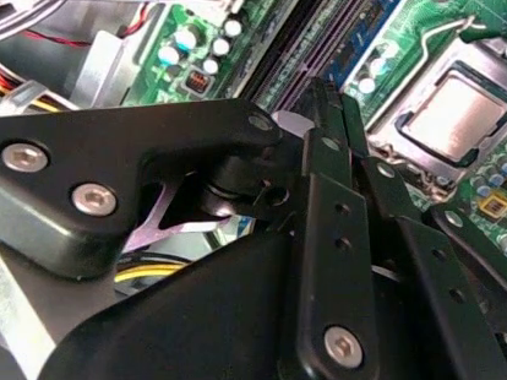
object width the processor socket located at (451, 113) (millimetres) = 56
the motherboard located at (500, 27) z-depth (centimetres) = 18.2
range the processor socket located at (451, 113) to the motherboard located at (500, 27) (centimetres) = 3.7
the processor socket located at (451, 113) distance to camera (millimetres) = 196
